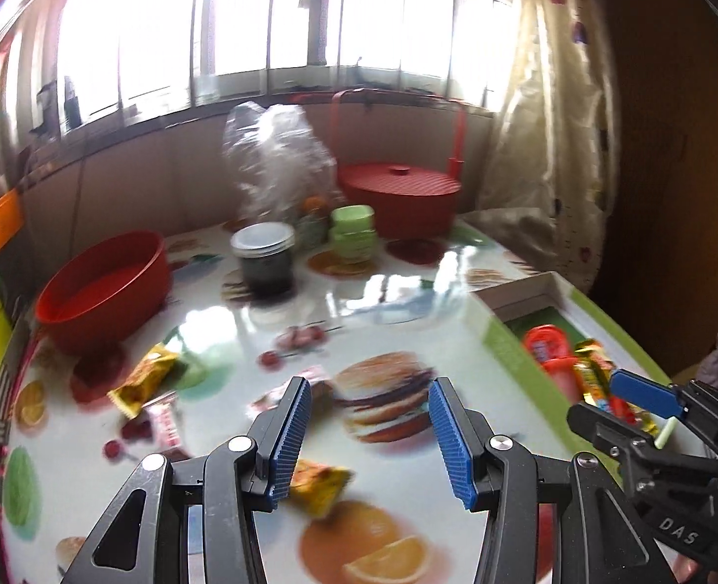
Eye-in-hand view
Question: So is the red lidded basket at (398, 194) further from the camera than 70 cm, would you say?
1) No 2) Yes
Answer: 1) No

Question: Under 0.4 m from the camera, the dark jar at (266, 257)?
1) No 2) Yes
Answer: 2) Yes

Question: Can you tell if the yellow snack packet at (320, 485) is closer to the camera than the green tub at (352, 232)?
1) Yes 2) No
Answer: 1) Yes

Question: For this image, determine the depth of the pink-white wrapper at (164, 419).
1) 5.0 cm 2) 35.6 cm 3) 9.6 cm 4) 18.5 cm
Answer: 4) 18.5 cm

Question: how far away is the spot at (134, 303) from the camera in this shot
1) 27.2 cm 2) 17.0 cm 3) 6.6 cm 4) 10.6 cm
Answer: 1) 27.2 cm

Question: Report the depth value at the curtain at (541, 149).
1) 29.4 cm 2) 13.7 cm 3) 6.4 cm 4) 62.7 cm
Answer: 4) 62.7 cm

